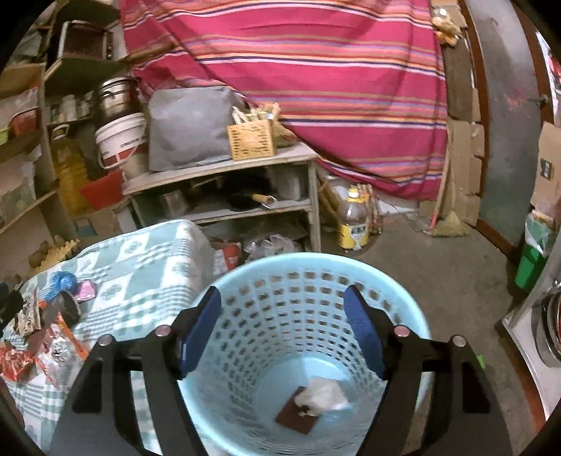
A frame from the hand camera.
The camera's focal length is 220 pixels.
Of point x=457, y=227 and point x=183, y=174, the lower depth value goes to point x=183, y=174.
The distance of point x=238, y=117 from point x=112, y=281 is about 26.5 inches.
From the viewpoint of this photo, point x=238, y=117 is 28.0 inches away.
Of point x=112, y=281 and point x=338, y=156, nearest the camera position is point x=112, y=281.
Point x=330, y=60 has a depth from the camera of 31.4 inches.
Point x=146, y=326 has a depth from the camera of 8.6 inches.
The distance separating point x=330, y=60 and point x=457, y=227 is roughly 47.6 inches.
